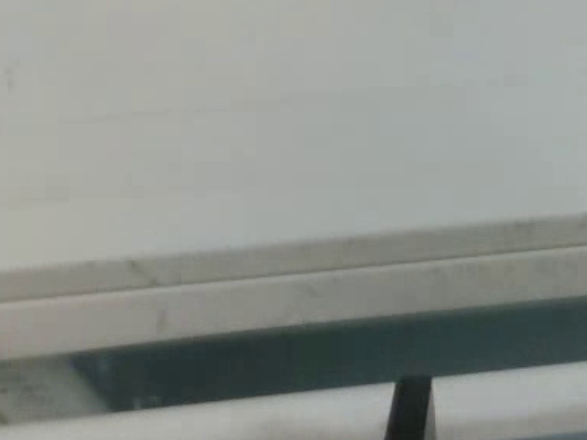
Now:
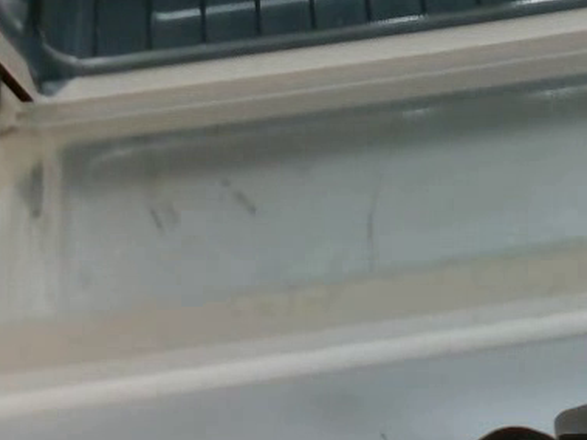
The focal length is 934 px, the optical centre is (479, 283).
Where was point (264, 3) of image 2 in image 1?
hidden
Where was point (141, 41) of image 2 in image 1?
out of view
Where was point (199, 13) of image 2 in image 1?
hidden
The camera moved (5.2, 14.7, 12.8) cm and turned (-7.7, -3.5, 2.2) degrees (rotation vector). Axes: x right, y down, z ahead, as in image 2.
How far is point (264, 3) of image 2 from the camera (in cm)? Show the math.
Same point in image 1: hidden, so can't triangulate
Depth by eye ~ 44.3 cm
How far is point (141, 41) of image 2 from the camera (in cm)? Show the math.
Same point in image 1: out of view, so can't triangulate
Depth by eye ~ 43.1 cm
